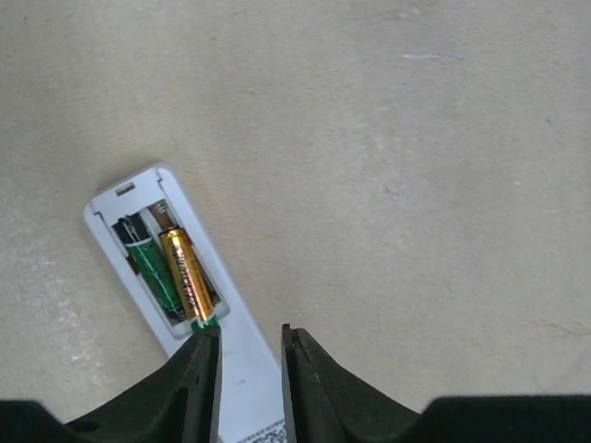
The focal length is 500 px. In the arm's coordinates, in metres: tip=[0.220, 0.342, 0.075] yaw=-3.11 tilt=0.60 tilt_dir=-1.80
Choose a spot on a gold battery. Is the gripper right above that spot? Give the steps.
Gold battery: pixel (183, 263)
Spot straight below the gripper: (233, 281)
Offset right in the picture ≈ -0.018 m
Offset up in the picture ≈ 0.009 m
Picture right, in the arm's axes = (cos(yaw), sin(yaw)) = (cos(-3.11), sin(-3.11)) = (-1.000, -0.032)
Picture up, in the arm's axes = (-sin(yaw), cos(yaw)) = (0.032, -1.000)
Move = offset right × picture right + offset up × picture up = -0.018 × (-1.000, -0.032) + 0.009 × (0.032, -1.000) = (0.018, -0.008) m
Target = tip + move = (0.220, 0.342) + (0.018, -0.008) = (0.238, 0.334) m
Distance to move = √(0.018² + (-0.008)²) = 0.01970 m
Lined up (within 0.02 m)? 0.01970 < 0.02, so yes
